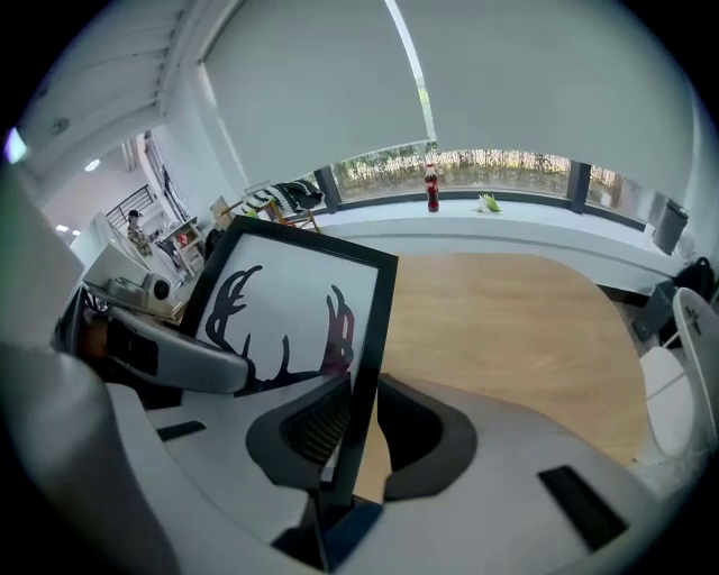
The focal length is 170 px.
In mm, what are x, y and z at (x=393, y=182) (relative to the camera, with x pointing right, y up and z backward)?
(237, 777, -1099)

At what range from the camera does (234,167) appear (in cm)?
133.6

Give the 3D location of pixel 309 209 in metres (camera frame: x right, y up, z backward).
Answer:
(-0.339, 0.526, -1.026)

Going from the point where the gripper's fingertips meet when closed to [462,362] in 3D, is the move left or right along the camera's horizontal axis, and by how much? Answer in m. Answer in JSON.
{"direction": "right", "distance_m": 0.162}

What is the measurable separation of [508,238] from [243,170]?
236.9 cm

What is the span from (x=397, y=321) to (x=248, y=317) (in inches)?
10.09

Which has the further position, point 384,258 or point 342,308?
point 384,258

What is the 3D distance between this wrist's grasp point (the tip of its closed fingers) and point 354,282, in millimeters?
66

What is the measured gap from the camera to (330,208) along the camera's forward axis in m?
1.371

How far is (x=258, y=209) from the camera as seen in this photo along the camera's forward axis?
898 millimetres

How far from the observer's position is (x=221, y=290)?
122 mm

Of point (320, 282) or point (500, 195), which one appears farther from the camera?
point (500, 195)

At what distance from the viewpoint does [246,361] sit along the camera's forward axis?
10.3 centimetres

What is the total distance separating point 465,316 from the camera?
282 millimetres

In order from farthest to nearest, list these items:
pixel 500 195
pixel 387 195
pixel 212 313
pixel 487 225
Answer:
pixel 387 195 → pixel 500 195 → pixel 487 225 → pixel 212 313

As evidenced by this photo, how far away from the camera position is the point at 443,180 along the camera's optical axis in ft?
3.057

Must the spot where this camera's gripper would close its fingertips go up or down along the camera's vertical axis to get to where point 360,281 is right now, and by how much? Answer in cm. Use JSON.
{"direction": "up", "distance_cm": 6.0}

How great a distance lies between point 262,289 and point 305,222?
1.207 metres

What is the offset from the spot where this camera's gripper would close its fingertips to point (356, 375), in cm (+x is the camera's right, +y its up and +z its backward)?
(0.4, -1.0, -0.9)

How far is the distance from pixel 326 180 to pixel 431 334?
1.397 m

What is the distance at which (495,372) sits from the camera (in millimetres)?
196

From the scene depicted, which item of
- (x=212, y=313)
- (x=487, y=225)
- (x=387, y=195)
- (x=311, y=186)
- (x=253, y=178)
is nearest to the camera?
(x=212, y=313)

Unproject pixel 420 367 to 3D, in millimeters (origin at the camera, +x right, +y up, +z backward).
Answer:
(92, -122, -240)

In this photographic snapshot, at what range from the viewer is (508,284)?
0.299 m

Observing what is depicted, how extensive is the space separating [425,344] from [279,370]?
0.760ft

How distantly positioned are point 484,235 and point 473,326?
2.379ft

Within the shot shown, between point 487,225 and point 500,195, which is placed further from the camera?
point 500,195
